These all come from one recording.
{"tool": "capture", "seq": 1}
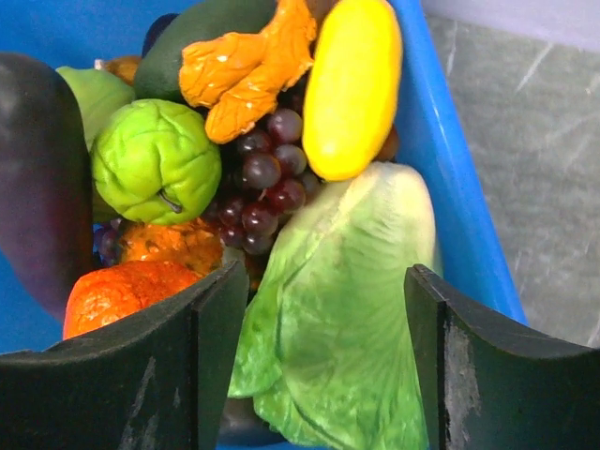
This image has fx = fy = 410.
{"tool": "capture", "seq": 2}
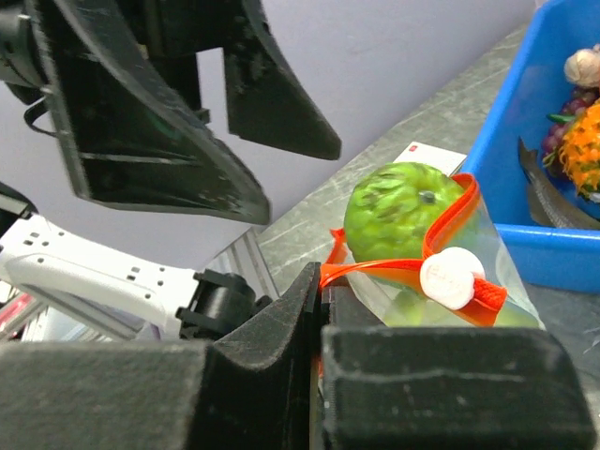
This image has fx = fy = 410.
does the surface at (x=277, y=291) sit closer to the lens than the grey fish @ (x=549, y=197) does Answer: Nope.
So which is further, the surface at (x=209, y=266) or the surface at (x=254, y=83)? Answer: surface at (x=209, y=266)
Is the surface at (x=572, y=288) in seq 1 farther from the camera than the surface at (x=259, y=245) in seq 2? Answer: Nope.
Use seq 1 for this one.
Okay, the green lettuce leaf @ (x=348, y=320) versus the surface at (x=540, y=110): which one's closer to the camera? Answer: green lettuce leaf @ (x=348, y=320)
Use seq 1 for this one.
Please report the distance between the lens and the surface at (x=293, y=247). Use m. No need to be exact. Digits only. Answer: 0.24
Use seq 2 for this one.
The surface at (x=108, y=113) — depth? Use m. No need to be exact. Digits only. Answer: 0.18
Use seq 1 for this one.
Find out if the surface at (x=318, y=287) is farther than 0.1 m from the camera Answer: Yep.
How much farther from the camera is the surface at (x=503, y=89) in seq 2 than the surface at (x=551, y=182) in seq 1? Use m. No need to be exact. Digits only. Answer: 0.10
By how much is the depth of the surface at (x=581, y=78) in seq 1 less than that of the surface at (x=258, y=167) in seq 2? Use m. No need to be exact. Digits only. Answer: 0.37
